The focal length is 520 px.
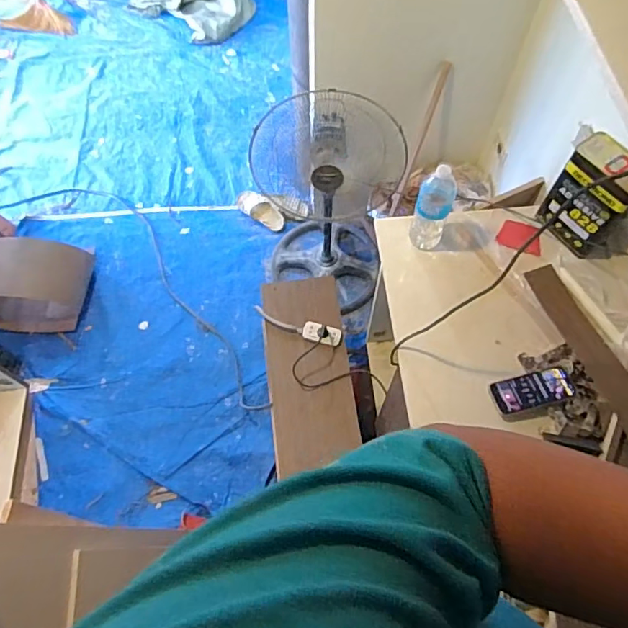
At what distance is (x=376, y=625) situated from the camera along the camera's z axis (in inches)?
7.60

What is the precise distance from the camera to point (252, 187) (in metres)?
2.481

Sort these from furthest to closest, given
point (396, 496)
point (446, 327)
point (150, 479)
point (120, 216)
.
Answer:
1. point (120, 216)
2. point (150, 479)
3. point (446, 327)
4. point (396, 496)

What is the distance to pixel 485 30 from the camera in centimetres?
167.9

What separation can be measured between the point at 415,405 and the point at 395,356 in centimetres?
14.5

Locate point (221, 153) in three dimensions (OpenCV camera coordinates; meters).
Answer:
(-0.462, -0.800, 2.577)

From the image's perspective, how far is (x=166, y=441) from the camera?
199.7cm

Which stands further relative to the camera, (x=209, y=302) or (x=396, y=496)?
(x=209, y=302)

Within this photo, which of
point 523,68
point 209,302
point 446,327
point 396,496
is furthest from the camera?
point 209,302

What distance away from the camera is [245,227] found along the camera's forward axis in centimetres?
237.8

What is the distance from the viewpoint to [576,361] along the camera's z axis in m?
1.127

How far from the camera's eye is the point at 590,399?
109.5 centimetres

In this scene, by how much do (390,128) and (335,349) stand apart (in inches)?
27.42

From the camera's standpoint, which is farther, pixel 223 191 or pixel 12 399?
pixel 223 191

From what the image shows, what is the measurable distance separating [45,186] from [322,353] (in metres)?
1.804

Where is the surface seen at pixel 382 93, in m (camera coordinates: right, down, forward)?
(0.242, -0.777, 1.815)

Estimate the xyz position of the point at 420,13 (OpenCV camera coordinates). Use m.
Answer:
(0.339, -0.959, 1.646)

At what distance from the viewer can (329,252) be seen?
2179 mm

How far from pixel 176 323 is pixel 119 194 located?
2.509 ft

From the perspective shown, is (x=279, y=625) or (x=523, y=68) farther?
(x=523, y=68)

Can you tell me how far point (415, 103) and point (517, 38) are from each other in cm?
37.2

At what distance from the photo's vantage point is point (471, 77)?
182.0cm

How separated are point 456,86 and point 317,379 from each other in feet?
3.797
